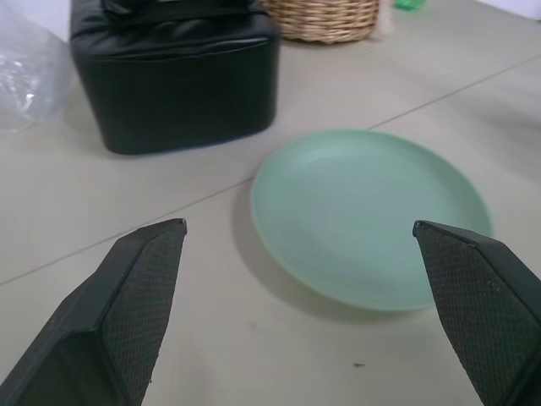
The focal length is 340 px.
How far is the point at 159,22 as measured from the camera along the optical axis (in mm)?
310

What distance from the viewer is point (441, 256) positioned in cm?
8.8

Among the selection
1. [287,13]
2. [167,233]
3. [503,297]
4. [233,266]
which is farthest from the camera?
[287,13]

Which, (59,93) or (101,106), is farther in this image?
(59,93)

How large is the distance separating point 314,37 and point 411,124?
0.738 ft

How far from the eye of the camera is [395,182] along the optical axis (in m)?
0.32

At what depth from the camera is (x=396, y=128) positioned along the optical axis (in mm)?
387

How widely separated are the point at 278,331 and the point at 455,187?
0.21m

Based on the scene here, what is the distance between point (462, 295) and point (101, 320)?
0.255 feet

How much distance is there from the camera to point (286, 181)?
310mm

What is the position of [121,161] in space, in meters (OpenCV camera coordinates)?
(-0.153, -0.045, 0.339)

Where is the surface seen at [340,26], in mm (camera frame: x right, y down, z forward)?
(105, -273, 505)

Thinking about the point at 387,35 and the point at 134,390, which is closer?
the point at 134,390

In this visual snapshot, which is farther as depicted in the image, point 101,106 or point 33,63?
point 33,63

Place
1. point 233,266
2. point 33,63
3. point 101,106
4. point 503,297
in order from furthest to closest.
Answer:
point 33,63 > point 101,106 > point 233,266 > point 503,297

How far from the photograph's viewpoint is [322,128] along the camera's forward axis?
0.39 meters

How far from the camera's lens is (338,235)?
0.887 feet

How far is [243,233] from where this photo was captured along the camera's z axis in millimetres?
274

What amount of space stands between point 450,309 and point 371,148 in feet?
0.91

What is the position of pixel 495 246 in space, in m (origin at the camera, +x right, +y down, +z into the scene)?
(0.050, 0.009, 0.074)

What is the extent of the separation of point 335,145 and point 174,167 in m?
0.16

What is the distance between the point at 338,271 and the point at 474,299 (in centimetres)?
17.1

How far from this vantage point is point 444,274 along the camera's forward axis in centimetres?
8.7
